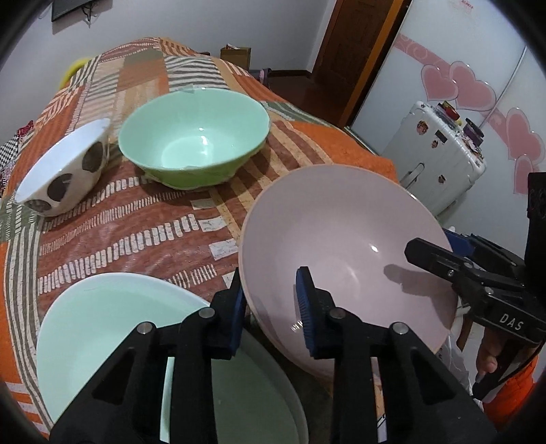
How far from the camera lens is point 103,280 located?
9.3 cm

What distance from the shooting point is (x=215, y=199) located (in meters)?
0.172

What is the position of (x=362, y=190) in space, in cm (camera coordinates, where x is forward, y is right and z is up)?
(16.6, 7.6, 2.5)

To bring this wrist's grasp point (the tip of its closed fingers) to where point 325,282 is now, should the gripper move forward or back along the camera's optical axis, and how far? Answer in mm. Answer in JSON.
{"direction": "forward", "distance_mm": 19}

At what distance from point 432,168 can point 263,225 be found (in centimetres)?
76.8

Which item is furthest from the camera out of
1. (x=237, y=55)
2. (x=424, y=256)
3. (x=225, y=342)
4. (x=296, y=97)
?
(x=296, y=97)

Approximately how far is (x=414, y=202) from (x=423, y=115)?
678 millimetres

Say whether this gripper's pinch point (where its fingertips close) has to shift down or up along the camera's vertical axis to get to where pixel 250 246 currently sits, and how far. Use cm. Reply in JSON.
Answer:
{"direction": "up", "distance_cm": 2.1}

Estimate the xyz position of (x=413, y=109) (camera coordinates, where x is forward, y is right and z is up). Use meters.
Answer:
(0.568, 0.516, 0.413)

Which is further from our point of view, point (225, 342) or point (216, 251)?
point (216, 251)

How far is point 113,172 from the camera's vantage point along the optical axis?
166mm

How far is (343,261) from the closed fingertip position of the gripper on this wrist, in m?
0.065

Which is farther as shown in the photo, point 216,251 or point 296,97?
point 296,97

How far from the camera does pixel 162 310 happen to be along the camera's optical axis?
96 millimetres

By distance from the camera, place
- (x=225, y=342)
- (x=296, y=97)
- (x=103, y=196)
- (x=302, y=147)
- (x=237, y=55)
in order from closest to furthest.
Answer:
(x=225, y=342) → (x=103, y=196) → (x=302, y=147) → (x=237, y=55) → (x=296, y=97)

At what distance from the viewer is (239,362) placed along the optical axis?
0.090 metres

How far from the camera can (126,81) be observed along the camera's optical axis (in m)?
0.292

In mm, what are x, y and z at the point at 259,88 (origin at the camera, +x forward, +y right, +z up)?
(408, -32, 300)

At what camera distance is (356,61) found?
1.370 metres

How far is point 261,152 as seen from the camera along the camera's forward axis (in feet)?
0.687

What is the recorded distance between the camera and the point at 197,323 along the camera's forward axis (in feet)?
0.222

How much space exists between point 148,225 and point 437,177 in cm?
83.2

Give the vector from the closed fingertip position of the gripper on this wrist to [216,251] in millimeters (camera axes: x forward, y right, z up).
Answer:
(13, -40, 13)

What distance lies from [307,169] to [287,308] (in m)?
0.100

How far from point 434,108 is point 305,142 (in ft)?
2.404

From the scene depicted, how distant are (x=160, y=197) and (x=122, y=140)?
0.215ft
